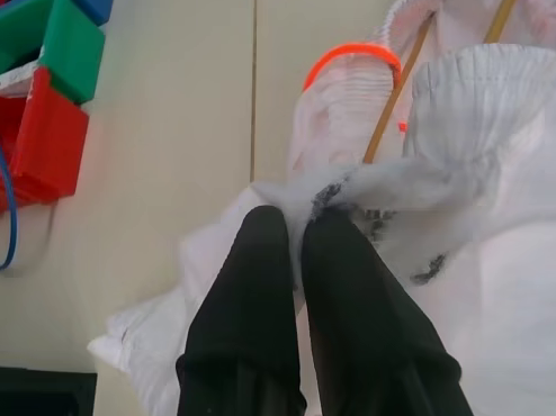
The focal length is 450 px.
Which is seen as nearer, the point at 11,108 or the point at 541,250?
the point at 541,250

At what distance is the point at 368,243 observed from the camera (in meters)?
0.076

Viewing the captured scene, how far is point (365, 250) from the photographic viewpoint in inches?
2.88

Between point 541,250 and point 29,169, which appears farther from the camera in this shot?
point 29,169

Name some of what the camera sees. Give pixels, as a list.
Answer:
- small orange ring (350, 48)
- wire hanger (392, 109)

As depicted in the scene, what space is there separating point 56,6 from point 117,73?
9.7 cm

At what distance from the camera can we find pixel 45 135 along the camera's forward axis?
0.430m

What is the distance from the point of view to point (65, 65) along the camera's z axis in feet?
1.550

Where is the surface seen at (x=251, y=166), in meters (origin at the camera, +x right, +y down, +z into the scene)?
(-0.022, -0.033, 0.361)

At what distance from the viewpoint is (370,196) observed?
0.092m

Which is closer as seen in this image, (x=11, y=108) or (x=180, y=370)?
(x=180, y=370)

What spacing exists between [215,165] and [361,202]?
29.8 centimetres

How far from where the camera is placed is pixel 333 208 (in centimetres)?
8.7

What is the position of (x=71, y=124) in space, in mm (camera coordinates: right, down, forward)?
(-223, -90, 467)

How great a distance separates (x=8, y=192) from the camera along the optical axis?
38.9cm

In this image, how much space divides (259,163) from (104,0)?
0.365 metres

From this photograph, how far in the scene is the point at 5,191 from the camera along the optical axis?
0.422 meters

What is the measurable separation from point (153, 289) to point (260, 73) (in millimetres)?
208
